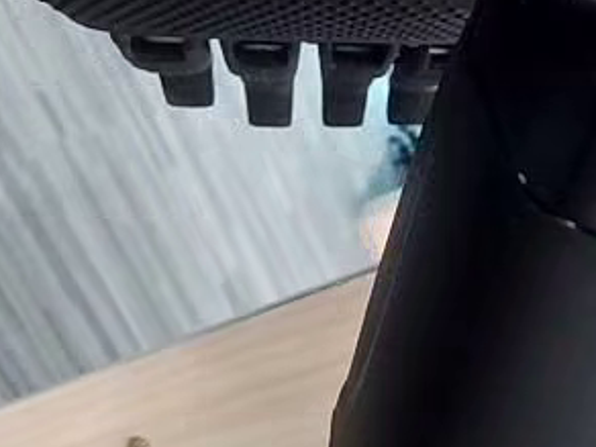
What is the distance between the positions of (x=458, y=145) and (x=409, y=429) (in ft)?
0.078

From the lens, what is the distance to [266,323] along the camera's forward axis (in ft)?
0.637

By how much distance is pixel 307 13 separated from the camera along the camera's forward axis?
0.082 meters

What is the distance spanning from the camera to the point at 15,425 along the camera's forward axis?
227mm

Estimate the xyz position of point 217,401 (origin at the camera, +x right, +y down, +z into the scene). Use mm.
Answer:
(-26, 57, 201)

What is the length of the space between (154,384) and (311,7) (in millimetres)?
160

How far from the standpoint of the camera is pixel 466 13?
73mm

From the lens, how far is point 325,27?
0.088 metres

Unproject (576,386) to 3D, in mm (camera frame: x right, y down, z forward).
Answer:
(20, 12, 42)

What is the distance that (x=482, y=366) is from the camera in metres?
0.045

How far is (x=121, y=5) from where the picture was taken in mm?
85

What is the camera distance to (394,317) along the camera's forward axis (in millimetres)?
53

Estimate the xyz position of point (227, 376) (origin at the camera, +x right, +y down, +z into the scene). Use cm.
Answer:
(-2.2, 4.9, 20.0)

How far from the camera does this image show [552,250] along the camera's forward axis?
0.041 meters
